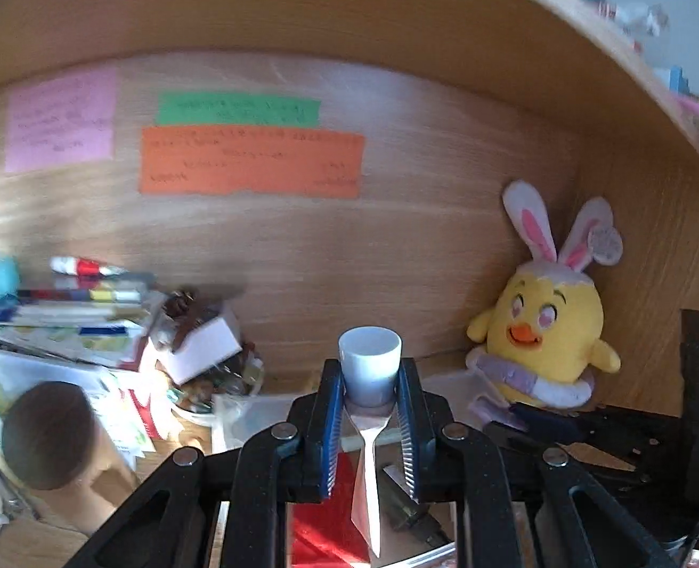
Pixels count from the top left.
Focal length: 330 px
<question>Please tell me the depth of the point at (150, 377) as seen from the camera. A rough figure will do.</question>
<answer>9in</answer>
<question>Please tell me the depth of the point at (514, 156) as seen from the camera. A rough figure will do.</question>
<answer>13in</answer>
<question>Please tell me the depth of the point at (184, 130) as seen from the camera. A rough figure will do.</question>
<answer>9in</answer>
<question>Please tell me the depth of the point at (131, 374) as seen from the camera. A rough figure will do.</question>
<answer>8in</answer>
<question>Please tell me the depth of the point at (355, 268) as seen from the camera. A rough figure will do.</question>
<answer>14in</answer>
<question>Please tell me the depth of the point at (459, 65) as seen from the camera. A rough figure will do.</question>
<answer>8in</answer>
